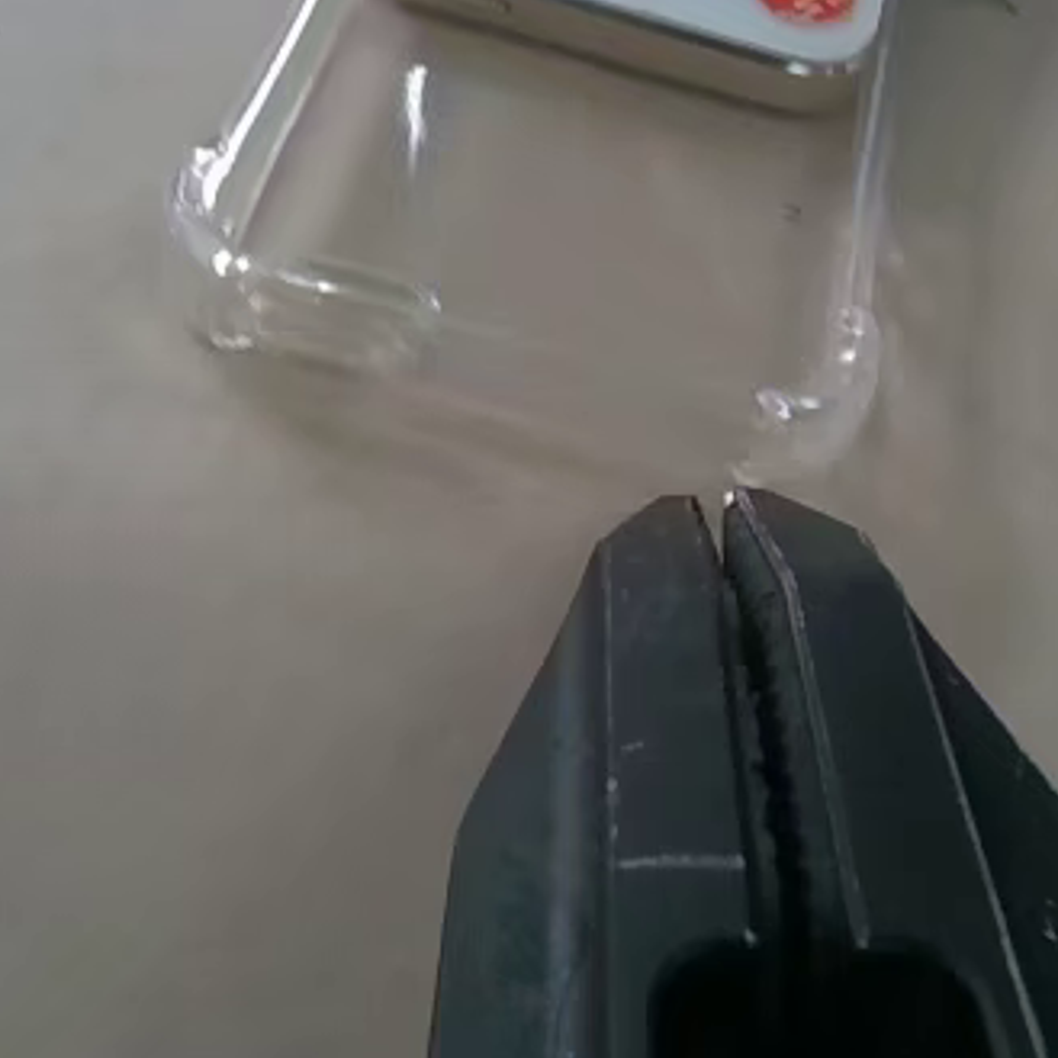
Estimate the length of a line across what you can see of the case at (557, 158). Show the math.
Actual size ≈ 6.6 cm
Opposite edges: (298, 9), (875, 341)
Size in the image = sqrt((875 - 298)^2 + (341 - 9)^2) = 666 px
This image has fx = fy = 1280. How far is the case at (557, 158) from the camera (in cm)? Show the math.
Distance = focal length * actual size / size in the image = 1280 * 6.6 / 666 = 12.7 cm
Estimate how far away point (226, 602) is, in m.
0.10
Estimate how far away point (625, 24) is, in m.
0.12
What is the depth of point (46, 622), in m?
0.09
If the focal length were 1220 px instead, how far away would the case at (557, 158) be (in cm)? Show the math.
Distance = focal length * actual size / size in the image = 1220 * 6.6 / 666 = 12.1 cm
